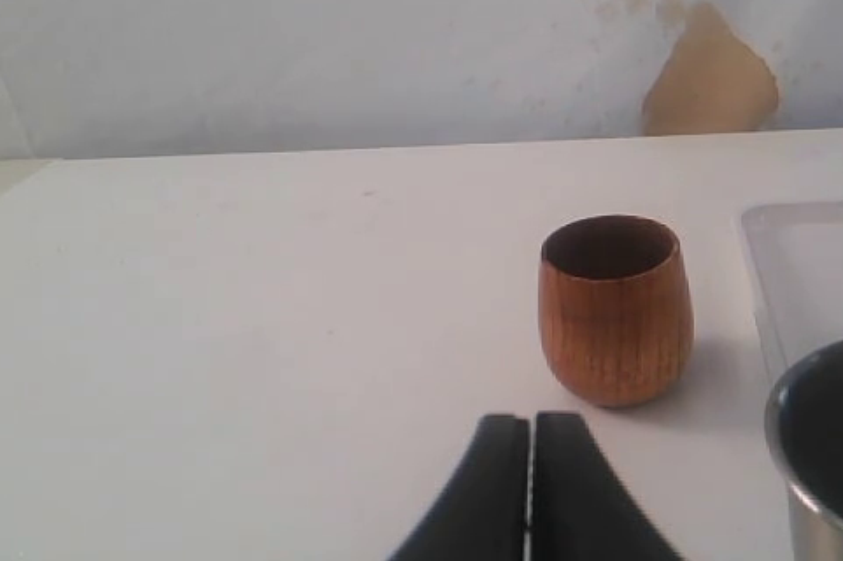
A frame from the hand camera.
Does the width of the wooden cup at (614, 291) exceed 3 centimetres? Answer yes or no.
Yes.
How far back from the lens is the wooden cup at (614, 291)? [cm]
About 37.9 centimetres.
